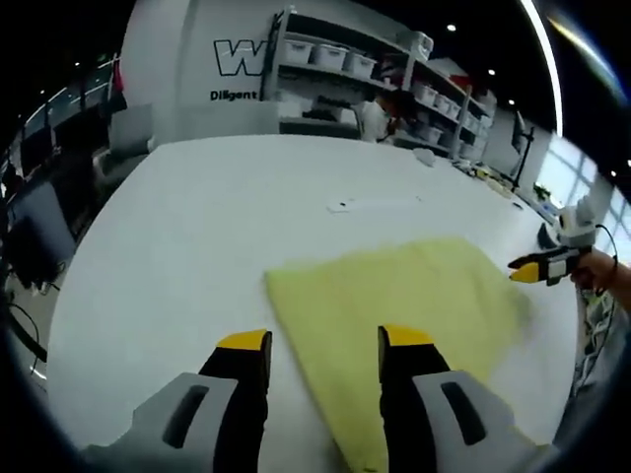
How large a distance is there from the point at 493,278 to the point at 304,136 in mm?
822

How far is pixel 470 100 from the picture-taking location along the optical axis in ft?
7.816

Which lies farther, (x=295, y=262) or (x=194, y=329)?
(x=295, y=262)

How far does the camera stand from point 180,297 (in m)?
0.169

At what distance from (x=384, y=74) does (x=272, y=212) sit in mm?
3140

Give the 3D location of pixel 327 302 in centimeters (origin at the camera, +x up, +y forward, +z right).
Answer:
(-6.3, 19.4, 0.7)

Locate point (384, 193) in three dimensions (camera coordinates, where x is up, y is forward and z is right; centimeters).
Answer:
(9.5, 44.8, 14.2)

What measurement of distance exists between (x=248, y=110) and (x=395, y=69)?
265.6 centimetres

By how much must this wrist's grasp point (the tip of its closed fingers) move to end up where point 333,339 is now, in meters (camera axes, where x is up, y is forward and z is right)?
(-0.038, 0.040, 0.014)

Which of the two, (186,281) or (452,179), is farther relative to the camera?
(452,179)

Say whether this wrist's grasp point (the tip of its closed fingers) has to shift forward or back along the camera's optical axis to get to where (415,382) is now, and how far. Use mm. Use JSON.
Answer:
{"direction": "back", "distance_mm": 76}

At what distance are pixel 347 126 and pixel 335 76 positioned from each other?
655mm

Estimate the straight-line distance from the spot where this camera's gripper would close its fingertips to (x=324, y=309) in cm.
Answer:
6.5

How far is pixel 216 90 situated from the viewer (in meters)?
1.621

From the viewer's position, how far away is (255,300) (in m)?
0.189

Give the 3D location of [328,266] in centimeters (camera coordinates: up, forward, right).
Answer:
(-3.5, 23.7, 0.9)

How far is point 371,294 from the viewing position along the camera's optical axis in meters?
0.210

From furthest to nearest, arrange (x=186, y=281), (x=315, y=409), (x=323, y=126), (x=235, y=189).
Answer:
(x=323, y=126), (x=235, y=189), (x=186, y=281), (x=315, y=409)

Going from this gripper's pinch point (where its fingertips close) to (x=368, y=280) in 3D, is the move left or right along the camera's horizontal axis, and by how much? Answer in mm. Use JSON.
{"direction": "right", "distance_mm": 56}

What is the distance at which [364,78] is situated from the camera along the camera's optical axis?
1641 millimetres

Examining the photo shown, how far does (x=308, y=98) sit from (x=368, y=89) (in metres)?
0.922

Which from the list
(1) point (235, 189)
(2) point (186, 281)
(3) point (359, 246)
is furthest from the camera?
(1) point (235, 189)

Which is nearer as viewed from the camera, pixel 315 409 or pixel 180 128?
pixel 315 409

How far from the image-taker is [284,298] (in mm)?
191

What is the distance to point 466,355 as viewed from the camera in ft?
0.514

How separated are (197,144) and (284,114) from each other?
1.292 m

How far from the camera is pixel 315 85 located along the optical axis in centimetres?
205.4
